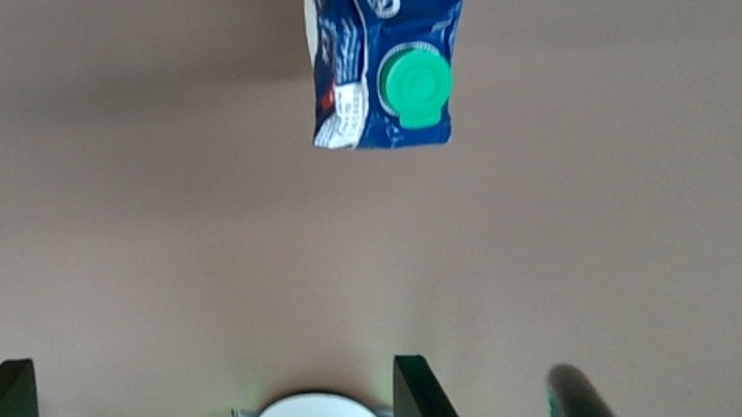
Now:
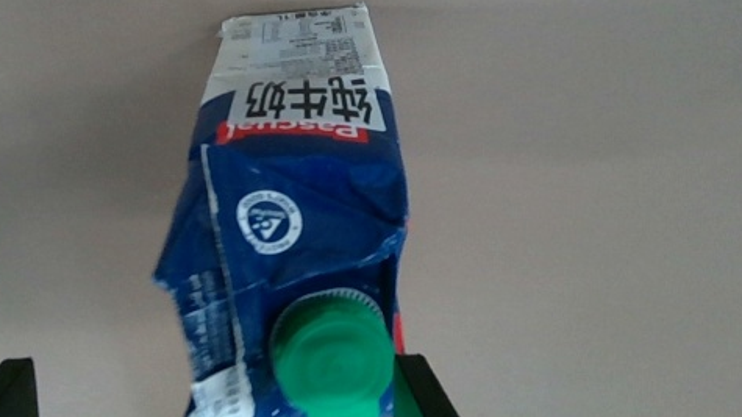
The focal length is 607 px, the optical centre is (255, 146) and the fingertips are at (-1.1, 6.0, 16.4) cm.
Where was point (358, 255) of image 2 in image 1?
[434, 17]
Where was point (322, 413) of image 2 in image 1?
[409, 113]
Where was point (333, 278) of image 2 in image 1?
[418, 34]
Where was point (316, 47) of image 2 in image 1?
out of view
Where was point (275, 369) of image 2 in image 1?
[383, 83]
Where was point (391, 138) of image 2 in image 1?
out of view
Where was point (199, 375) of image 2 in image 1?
[340, 82]
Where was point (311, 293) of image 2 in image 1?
[405, 42]
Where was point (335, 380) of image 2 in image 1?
[417, 92]
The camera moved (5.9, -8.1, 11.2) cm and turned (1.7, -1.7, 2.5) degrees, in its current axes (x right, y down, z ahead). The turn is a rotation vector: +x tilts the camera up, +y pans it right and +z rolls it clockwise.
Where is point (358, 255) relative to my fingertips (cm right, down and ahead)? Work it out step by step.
In image 1: (434, 17)
Lens distortion: small
Without the rotation = (434, 17) rotated by (-1.7, 1.7, -2.5) degrees = (447, 27)
Parallax in y = 27 - 255 = -228 px
Pixels from centre = 27 - 146 = -119 px
Depth = (focal length * move down - pixels from centre * move ahead) / parallax = (607 * (-8.1) - (-119) * 11.2) / (-228) = (-4916.7 - (-1332.8)) / (-228) = -3583.9 / (-228) = 15.7 cm
Right of the camera = (x - centre x) * depth / focal length = (358 - 255) * 15.7 / 607 = 2.7 cm
Down from the camera = (y - centre y) * depth / focal length = (255 - 146) * 15.7 / 607 = 2.8 cm
From the fingertips = (right, down, depth) - fingertips = (2.7, 2.8, 15.7) - (-1.1, 6.0, 16.4) = (3.8, -3.2, -0.7) cm
Would closing now pinch that exact spot? no
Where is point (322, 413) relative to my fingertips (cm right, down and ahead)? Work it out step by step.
In image 1: (409, 113)
Lens distortion: small
Without the rotation = (409, 113) rotated by (-1.7, 1.7, -2.5) degrees = (427, 124)
Parallax in y = 124 - 413 = -289 px
Pixels from centre = 124 - 146 = -22 px
Depth = (focal length * move down - pixels from centre * move ahead) / parallax = (607 * (-8.1) - (-22) * 11.2) / (-289) = (-4916.7 - (-246.4)) / (-289) = -4670.3 / (-289) = 16.2 cm
Right of the camera = (x - centre x) * depth / focal length = (322 - 255) * 16.2 / 607 = 1.8 cm
Down from the camera = (y - centre y) * depth / focal length = (413 - 146) * 16.2 / 607 = 7.1 cm
From the fingertips = (right, down, depth) - fingertips = (1.8, 7.1, 16.2) - (-1.1, 6.0, 16.4) = (2.9, 1.1, -0.2) cm
Would closing now pinch that exact spot? maybe
